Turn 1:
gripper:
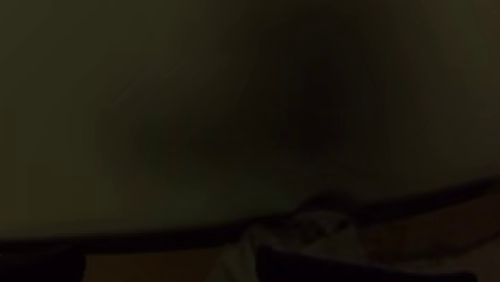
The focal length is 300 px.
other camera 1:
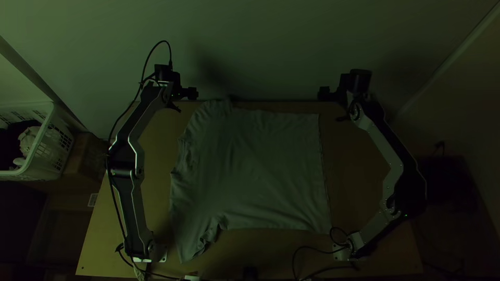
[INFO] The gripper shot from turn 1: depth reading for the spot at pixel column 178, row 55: 16.3 centimeters
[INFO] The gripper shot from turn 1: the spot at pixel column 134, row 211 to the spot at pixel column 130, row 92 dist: 12.3 centimeters
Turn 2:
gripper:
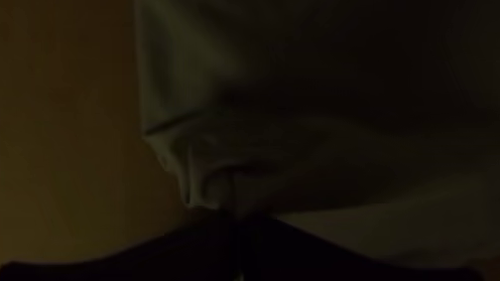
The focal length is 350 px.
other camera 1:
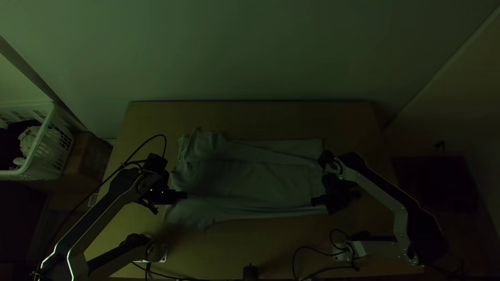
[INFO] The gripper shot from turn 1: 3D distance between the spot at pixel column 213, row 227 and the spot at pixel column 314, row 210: 11.3 centimeters
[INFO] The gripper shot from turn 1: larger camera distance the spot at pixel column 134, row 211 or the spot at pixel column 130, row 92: the spot at pixel column 134, row 211
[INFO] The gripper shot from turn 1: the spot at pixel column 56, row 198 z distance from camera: 20.4 centimeters
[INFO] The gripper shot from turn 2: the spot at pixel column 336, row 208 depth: 15.9 centimeters
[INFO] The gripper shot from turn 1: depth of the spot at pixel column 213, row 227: 28.3 centimeters
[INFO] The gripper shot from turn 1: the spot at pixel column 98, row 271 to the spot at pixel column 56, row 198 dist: 7.6 centimeters
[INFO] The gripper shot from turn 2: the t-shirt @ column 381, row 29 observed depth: 14.5 centimeters
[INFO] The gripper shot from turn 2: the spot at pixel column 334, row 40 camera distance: 14.3 centimeters
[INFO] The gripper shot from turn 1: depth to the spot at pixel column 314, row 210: 31.5 centimeters
